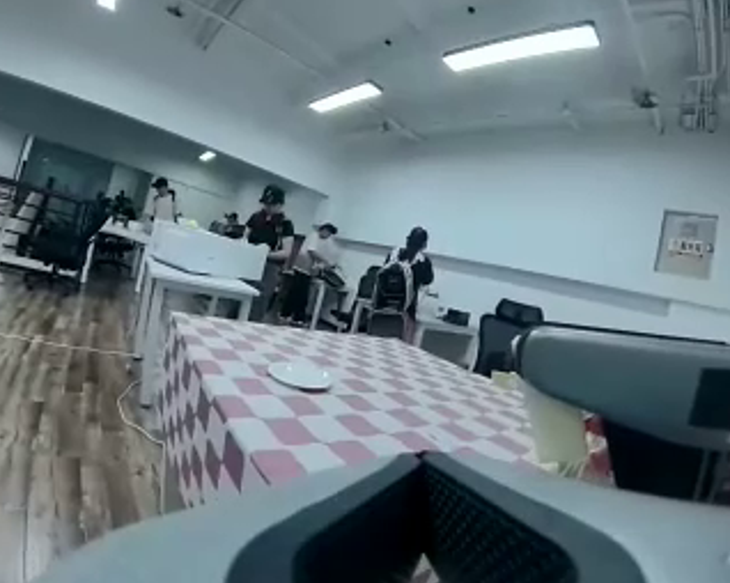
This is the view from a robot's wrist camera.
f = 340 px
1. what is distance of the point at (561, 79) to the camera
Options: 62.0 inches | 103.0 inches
103.0 inches
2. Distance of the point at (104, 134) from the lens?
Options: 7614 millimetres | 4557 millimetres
4557 millimetres
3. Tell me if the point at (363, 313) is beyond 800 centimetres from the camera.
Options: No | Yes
No
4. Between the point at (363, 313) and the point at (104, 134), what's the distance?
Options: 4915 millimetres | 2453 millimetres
4915 millimetres
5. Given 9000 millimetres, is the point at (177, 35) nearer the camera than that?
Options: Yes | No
Yes
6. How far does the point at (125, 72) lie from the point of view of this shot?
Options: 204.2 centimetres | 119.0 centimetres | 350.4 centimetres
350.4 centimetres
